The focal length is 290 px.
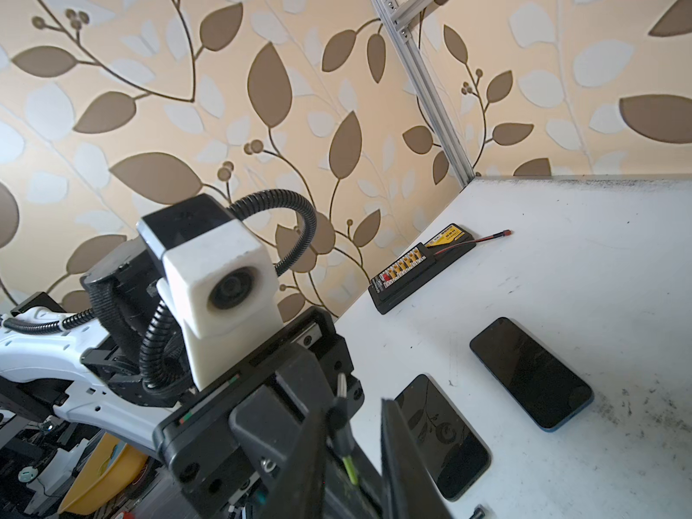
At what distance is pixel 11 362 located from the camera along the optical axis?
312mm

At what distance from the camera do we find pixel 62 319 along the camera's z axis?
312 mm

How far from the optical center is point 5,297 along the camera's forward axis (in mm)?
534

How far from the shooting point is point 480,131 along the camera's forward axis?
720 millimetres

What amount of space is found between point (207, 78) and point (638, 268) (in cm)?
77.5

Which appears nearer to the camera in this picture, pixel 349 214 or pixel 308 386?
pixel 308 386

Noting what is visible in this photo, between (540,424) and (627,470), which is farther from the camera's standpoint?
(540,424)

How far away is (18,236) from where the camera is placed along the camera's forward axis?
0.522m

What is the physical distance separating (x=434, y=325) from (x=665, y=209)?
14.63 inches

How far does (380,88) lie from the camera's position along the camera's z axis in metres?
0.716

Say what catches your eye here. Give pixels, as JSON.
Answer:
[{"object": "plug", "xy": [339, 417]}]

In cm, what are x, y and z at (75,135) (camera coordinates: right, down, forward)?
(-48.6, -20.8, 51.8)

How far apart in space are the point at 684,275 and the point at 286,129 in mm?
690

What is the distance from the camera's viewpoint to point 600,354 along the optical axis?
34.8 cm

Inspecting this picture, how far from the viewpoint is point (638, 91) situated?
1.420 feet

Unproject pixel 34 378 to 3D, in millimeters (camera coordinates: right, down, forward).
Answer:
(-352, 125, 330)

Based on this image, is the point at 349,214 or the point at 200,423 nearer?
the point at 200,423

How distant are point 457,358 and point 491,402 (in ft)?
0.265
